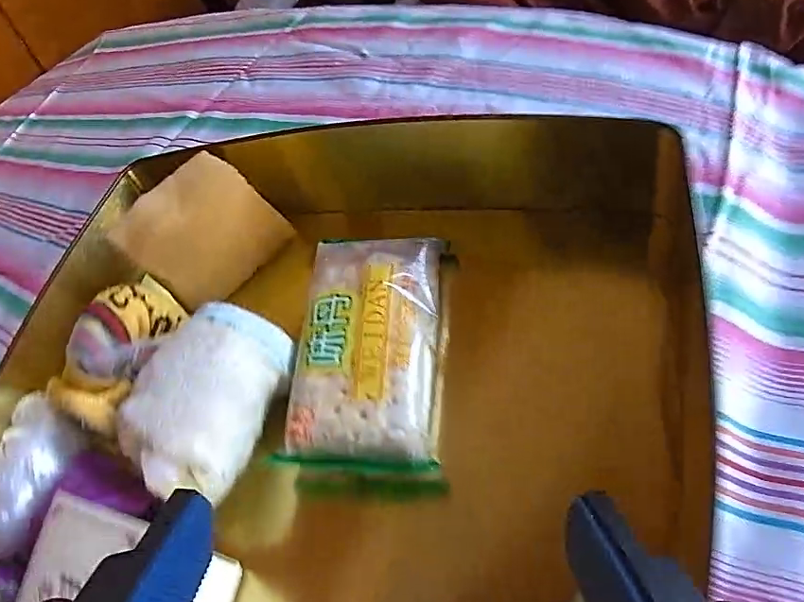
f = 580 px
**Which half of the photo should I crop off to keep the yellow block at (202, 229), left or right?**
right

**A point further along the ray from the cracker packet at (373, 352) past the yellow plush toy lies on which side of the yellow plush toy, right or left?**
left

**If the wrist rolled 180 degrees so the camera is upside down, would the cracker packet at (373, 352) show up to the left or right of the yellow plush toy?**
left

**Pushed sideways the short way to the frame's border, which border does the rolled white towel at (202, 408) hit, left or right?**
left

